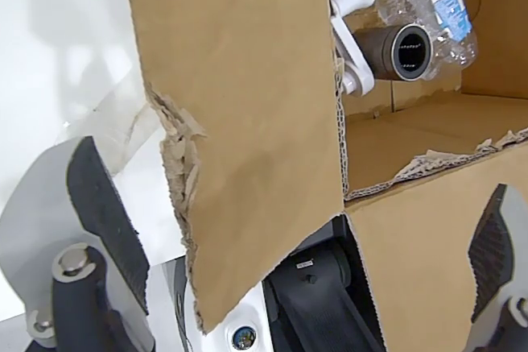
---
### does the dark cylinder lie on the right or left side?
right

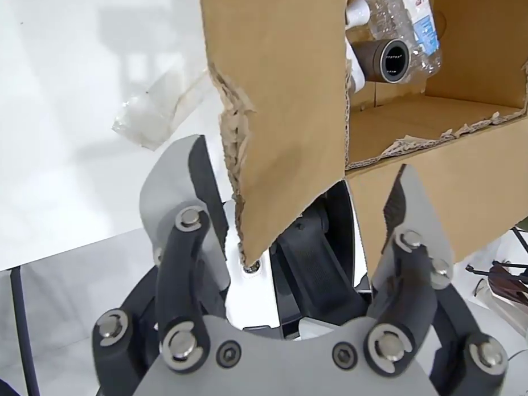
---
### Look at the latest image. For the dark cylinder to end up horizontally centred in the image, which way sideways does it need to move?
left

